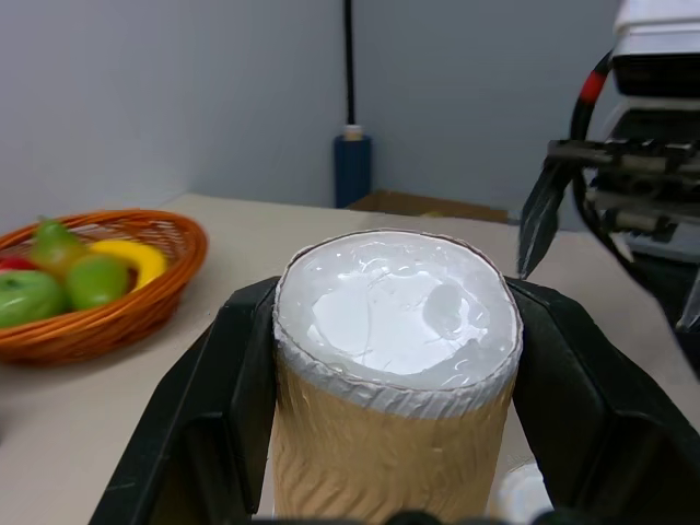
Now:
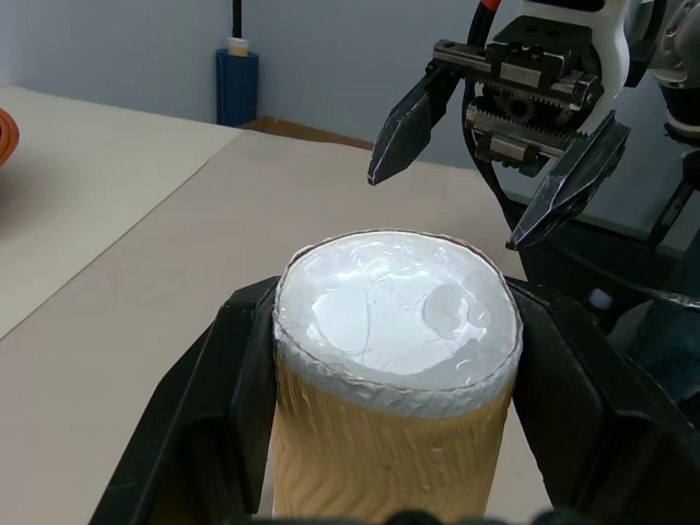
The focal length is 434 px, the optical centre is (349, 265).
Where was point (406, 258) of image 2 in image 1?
moved
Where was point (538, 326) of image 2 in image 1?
on the gripper
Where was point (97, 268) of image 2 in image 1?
hidden
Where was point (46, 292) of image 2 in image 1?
hidden
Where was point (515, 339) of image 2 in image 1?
on the gripper
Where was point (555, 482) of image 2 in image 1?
on the gripper
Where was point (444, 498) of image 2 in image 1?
on the gripper
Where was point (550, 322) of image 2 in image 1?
on the gripper
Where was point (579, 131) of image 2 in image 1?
out of view
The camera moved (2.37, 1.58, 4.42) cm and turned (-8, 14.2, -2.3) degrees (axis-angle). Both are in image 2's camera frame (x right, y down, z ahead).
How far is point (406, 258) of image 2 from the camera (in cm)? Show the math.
Same point in image 1: it moved, so can't triangulate
Depth by eye ≈ 8.9 cm
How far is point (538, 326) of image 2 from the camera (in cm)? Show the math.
Same point in image 1: it moves with the camera, so can't triangulate
Depth by eye ≈ 7.8 cm
